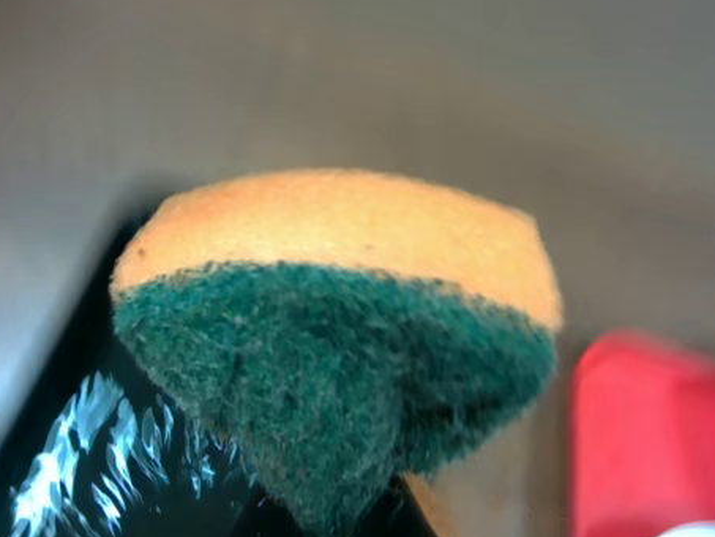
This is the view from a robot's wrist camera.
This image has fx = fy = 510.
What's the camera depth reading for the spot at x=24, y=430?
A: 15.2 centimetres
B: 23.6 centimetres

B

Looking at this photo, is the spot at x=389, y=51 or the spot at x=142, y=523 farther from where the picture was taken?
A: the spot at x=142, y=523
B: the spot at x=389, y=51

B

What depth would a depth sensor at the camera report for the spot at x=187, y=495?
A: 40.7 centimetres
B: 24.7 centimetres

B

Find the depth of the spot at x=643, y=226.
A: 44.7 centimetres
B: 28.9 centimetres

A

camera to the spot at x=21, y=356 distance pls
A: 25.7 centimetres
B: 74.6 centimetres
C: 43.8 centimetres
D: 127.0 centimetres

A

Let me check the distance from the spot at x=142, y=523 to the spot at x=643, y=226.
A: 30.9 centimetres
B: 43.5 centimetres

B

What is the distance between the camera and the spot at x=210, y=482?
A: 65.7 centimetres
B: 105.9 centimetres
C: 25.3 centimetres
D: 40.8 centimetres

C

